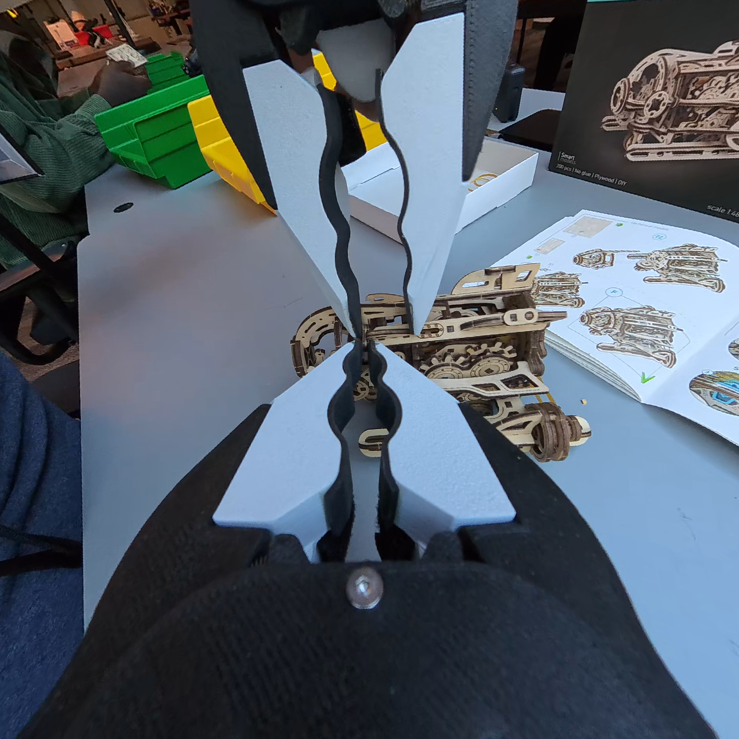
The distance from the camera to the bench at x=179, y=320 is 31.9 cm.
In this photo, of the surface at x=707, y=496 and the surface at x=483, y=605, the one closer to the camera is the surface at x=483, y=605.
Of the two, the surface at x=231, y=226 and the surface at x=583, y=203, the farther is the surface at x=231, y=226.
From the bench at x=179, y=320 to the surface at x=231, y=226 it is 18.0 cm.
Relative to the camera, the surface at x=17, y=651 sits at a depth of 16.7 cm.
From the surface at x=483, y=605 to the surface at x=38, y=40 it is 530.1 cm.
